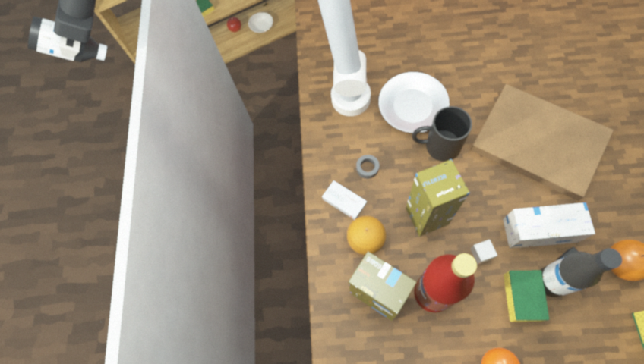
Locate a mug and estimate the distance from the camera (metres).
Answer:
[449,127], 1.010 metres

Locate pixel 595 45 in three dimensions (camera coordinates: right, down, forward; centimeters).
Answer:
(63.9, -32.1, 107.8)

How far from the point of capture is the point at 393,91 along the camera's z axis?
41.97 inches

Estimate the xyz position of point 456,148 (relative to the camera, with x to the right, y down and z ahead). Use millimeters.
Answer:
(275, -69, 944)

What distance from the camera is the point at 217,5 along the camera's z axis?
1.992 m

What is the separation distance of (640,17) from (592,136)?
371 millimetres

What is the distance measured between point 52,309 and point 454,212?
1.742 m

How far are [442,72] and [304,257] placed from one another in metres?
1.026

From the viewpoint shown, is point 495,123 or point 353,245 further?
point 495,123

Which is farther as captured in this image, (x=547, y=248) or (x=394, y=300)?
(x=547, y=248)

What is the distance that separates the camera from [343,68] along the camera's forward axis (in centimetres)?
91.8

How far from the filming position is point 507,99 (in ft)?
3.336

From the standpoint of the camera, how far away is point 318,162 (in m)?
1.028

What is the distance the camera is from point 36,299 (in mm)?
1894

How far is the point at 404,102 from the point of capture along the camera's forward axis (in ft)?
3.477

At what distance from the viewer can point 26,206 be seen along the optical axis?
204.7 centimetres

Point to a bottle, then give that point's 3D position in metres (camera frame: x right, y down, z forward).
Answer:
(578, 271), at (0.415, 0.146, 0.747)

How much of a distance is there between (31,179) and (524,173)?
207.6 cm

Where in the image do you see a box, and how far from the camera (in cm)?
[543,142], 97.5 cm

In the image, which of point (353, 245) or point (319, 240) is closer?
point (353, 245)
